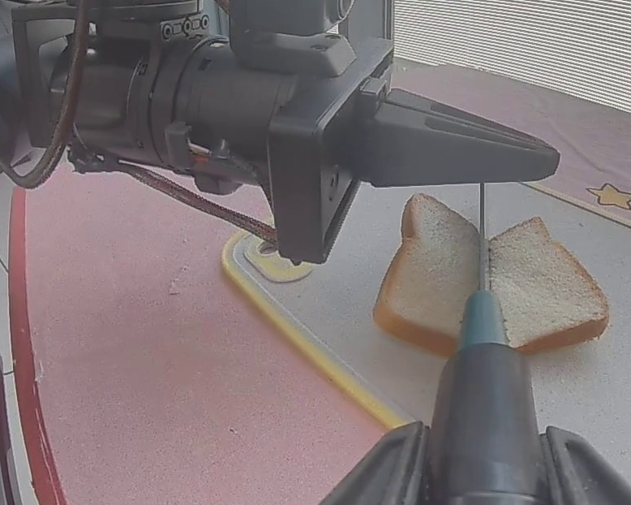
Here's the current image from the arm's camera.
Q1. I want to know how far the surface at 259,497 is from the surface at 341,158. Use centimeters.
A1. 11.6 cm

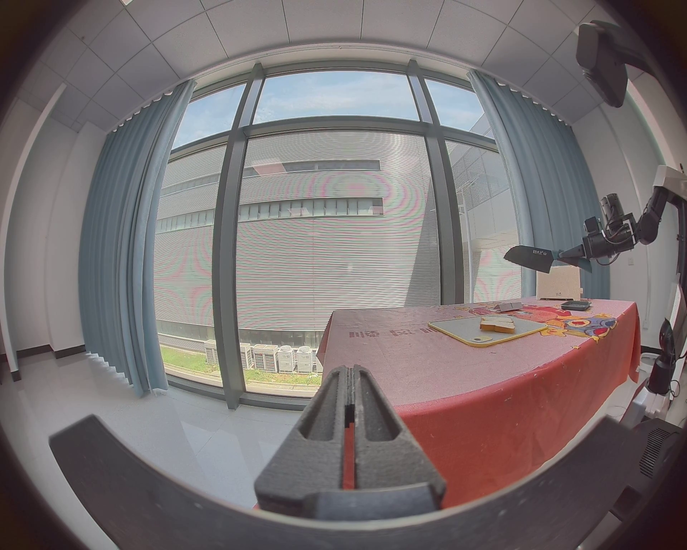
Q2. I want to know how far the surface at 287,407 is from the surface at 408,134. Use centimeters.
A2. 217.4 cm

